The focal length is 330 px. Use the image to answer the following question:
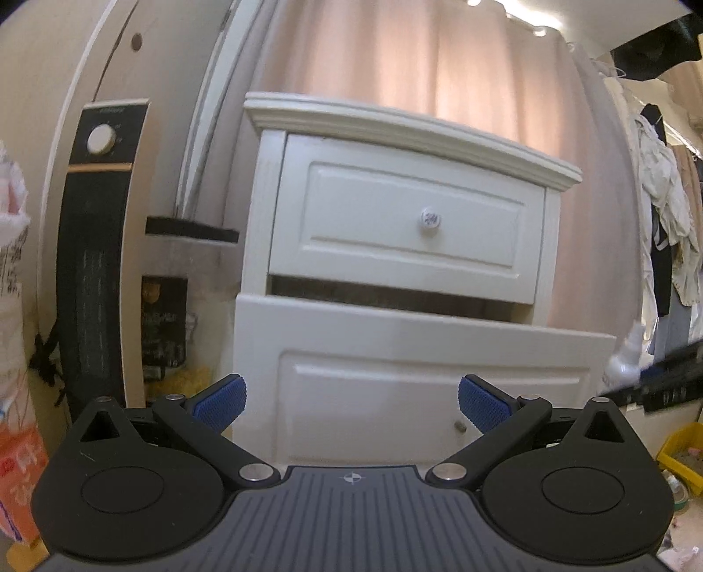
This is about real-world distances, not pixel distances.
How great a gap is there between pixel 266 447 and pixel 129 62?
0.737 meters

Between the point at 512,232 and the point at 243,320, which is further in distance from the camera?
the point at 512,232

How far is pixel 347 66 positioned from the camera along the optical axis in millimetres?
818

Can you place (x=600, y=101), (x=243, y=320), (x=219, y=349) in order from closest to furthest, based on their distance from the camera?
(x=243, y=320)
(x=219, y=349)
(x=600, y=101)

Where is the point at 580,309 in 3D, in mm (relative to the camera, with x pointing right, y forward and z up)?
(770, 912, -39)

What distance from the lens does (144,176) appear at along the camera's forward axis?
1.153 ft

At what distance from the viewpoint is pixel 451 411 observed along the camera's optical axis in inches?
10.56

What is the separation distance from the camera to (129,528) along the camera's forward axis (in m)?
0.036

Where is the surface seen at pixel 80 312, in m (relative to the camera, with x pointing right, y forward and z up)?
(-0.353, 0.321, -0.020)

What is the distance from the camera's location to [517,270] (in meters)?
0.452

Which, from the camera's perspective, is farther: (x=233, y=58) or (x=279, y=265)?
(x=233, y=58)

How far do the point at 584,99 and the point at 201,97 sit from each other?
1359 millimetres

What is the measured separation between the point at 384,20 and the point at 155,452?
124.5 cm

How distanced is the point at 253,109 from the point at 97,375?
0.408 m

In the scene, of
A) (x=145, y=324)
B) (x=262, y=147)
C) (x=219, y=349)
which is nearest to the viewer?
(x=262, y=147)

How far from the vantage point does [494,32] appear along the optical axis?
817 mm

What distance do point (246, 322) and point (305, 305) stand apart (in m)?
0.047

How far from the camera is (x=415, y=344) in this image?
0.256 meters

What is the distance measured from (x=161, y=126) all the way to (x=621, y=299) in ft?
4.264

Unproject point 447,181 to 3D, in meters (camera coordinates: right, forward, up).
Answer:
(0.134, 0.423, 0.161)

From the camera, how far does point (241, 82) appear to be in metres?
0.749

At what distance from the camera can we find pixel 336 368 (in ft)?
0.832

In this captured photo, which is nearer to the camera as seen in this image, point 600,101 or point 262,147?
point 262,147
